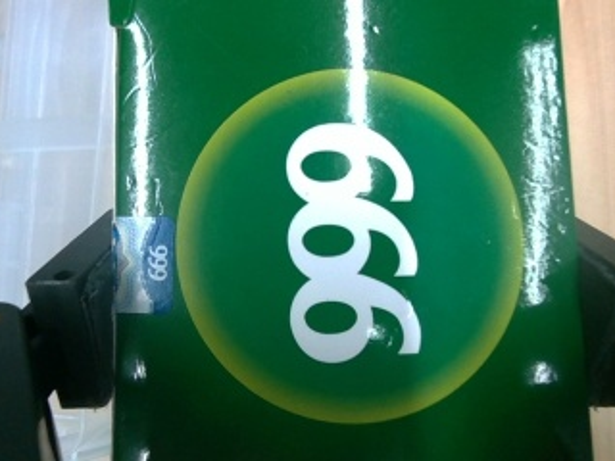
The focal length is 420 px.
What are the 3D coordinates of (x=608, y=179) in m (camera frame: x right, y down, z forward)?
(0.167, -0.028, 0.232)

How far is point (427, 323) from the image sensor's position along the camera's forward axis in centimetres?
7.3

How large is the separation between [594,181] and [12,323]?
0.884 feet

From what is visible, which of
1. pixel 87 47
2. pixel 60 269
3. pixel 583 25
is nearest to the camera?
pixel 60 269

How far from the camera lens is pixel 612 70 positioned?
0.236 metres

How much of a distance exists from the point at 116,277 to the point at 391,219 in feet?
0.165

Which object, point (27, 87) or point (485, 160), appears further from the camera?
point (27, 87)

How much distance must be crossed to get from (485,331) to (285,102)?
5.4cm

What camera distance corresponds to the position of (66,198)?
0.273 meters

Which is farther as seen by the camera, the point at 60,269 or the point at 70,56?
the point at 70,56

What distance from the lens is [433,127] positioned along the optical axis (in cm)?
7.5

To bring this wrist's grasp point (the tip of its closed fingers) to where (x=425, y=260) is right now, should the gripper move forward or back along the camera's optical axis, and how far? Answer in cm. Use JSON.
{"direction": "back", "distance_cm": 3.8}

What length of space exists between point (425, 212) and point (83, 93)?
0.922 feet

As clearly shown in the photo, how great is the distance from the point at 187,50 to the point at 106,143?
227 mm

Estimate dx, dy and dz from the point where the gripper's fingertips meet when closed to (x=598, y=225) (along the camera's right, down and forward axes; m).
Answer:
(0.152, -0.005, 0.119)

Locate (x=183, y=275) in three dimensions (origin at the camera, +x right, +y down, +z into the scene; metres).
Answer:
(-0.022, 0.008, 0.074)

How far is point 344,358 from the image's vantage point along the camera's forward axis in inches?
2.87

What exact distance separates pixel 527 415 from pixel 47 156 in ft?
1.009

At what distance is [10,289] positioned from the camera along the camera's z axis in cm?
27.3

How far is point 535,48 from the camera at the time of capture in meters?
0.076

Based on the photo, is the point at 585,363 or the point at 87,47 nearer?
the point at 585,363

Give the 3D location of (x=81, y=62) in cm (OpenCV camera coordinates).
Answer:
(-15.4, -11.4, 28.0)

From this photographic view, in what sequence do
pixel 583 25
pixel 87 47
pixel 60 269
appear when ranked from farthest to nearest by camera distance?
pixel 87 47 > pixel 583 25 > pixel 60 269

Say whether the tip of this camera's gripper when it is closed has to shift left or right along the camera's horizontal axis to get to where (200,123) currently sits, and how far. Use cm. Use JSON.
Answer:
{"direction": "left", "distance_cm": 2.8}

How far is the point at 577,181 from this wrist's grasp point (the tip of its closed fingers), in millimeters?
190

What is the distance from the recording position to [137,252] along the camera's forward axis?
0.075 metres

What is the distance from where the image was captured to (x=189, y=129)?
75 mm
